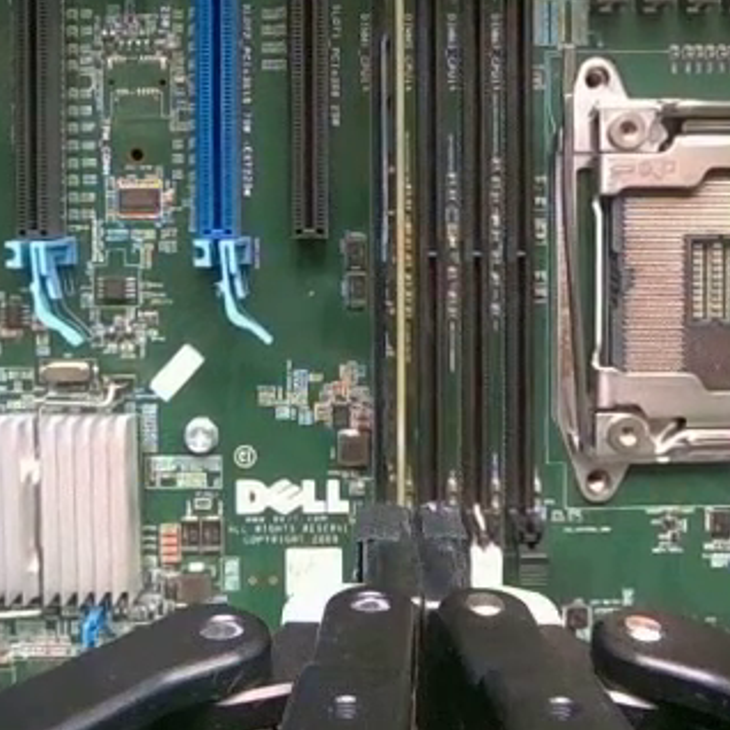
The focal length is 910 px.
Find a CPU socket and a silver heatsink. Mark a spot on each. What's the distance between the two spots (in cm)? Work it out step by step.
CPU socket: at (715, 340), depth ~ 21.0 cm
Silver heatsink: at (37, 513), depth ~ 20.3 cm
Difference in the image plane ~ 16.0 cm
Depth difference = 21.0 - 20.3 = 0.7 cm
Distance = sqrt(difference in the image plane**2 + depth difference**2) = sqrt(16.0**2 + 0.7**2) = 16.0 cm
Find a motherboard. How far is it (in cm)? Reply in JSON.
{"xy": [226, 51], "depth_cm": 19.9}
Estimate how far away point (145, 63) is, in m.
0.210
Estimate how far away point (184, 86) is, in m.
0.210
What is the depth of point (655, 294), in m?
0.210
